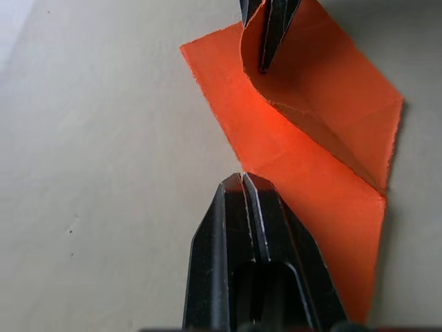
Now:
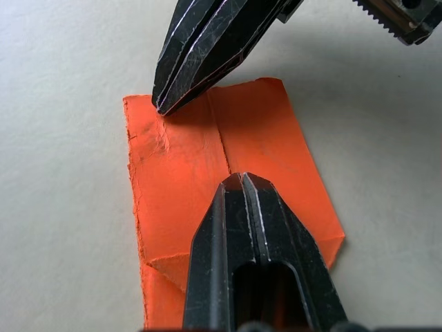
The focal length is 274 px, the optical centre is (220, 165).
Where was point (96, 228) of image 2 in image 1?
[197, 151]
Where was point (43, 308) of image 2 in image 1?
[181, 212]
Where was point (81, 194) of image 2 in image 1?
[175, 131]
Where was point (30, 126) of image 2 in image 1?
[116, 98]
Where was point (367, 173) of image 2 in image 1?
[410, 46]
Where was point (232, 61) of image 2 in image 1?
moved
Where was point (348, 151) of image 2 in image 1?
[387, 34]
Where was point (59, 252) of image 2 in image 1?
[176, 174]
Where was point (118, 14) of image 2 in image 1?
out of view
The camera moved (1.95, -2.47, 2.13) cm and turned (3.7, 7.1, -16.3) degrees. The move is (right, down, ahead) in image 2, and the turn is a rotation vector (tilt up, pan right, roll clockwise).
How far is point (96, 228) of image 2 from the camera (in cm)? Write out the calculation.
Same point in image 1: (197, 151)
Lens distortion: small
With the camera's turn undone = (197, 151) rotated by (-3.7, -7.1, 16.3) degrees = (165, 158)
Disparity in y = 158 - 228 = -70 px
Pixels from centre = 158 - 165 = -7 px
Depth = (focal length * move down - pixels from centre * move ahead) / disparity = (274 * (-2.47) - (-7) * 2.13) / (-70) = (-676.78 - (-14.91)) / (-70) = -661.87 / (-70) = 9.5 cm
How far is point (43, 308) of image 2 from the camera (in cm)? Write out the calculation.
Same point in image 1: (181, 212)
Lens distortion: small
With the camera's turn undone = (181, 212) rotated by (-3.7, -7.1, 16.3) degrees = (130, 213)
Disparity in y = 213 - 308 = -95 px
Pixels from centre = 213 - 165 = 48 px
Depth = (focal length * move down - pixels from centre * move ahead) / disparity = (274 * (-2.47) - 48 * 2.13) / (-95) = (-676.78 - 102.24) / (-95) = -779.02 / (-95) = 8.2 cm
